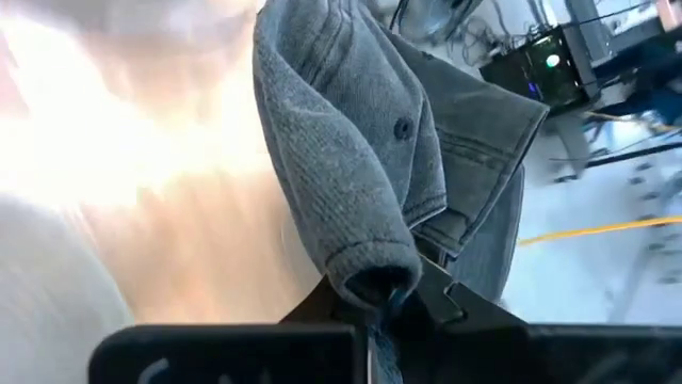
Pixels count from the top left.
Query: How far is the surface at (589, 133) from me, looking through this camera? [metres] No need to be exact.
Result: 2.77 m.
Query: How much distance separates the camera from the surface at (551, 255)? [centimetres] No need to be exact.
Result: 249 cm.
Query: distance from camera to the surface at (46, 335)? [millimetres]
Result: 173 mm.
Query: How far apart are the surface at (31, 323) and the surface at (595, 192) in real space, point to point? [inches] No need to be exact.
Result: 148 in.
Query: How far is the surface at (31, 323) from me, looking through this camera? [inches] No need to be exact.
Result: 7 in.
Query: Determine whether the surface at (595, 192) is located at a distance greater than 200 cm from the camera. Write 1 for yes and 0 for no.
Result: 1
